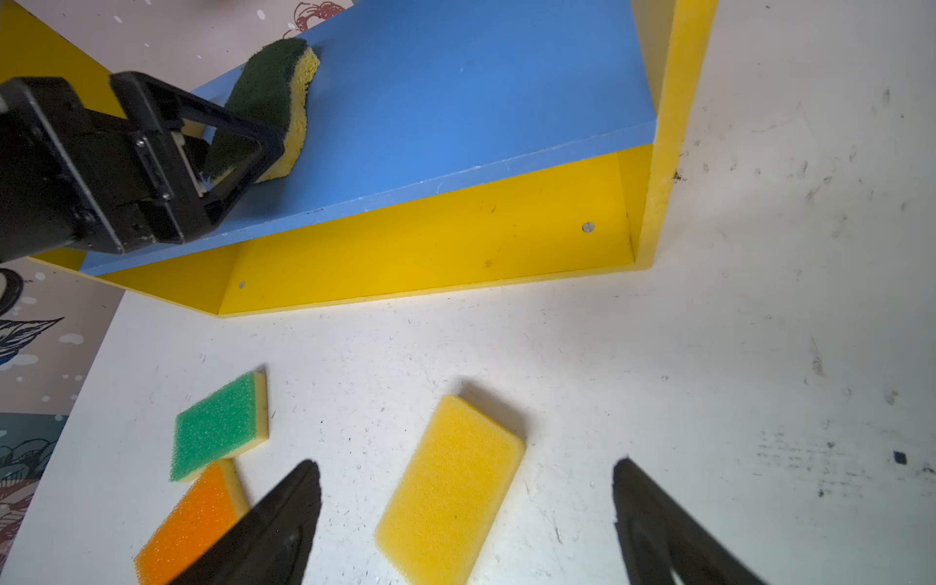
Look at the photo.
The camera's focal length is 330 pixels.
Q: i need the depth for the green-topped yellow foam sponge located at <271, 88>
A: 234 millimeters
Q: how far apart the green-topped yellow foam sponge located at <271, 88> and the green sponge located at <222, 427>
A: 311 millimeters
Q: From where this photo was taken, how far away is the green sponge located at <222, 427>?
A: 341 millimeters
